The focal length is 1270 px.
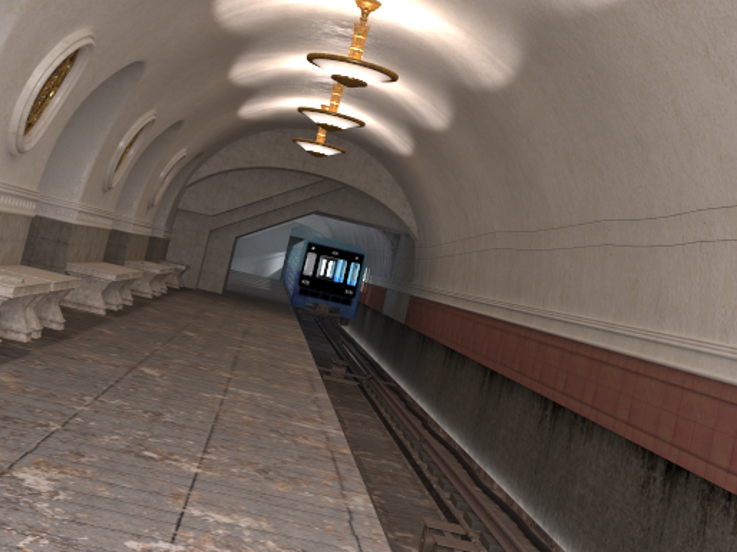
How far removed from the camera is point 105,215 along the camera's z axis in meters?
17.3

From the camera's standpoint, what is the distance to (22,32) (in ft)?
30.0

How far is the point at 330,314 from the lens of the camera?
140 ft

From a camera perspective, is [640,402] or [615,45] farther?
[640,402]

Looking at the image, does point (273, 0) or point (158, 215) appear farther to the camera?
point (158, 215)

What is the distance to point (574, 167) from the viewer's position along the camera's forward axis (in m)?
13.0

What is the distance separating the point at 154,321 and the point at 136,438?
29.8ft

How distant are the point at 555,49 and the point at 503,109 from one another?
3325 mm

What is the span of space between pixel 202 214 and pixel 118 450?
2267cm

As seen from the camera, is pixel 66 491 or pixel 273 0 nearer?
pixel 66 491

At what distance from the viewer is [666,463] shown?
10.00 metres

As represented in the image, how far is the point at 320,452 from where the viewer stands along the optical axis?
8054 mm

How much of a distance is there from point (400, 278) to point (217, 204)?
18.3ft

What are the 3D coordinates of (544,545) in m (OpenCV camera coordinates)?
(1.65, 2.52, 12.16)

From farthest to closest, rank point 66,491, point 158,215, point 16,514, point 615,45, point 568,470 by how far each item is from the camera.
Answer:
1. point 158,215
2. point 568,470
3. point 615,45
4. point 66,491
5. point 16,514

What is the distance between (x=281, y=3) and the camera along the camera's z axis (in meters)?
13.8

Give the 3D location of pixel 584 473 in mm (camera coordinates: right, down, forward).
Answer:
(2048, 1866, 12206)

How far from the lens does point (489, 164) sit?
17.2 metres

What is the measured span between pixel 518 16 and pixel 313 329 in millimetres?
36228

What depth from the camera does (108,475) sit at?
584 cm

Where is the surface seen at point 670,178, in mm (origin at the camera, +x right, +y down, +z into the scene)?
(2419, -780, 10107)

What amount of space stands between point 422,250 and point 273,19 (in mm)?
13318

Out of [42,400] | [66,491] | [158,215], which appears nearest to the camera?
[66,491]
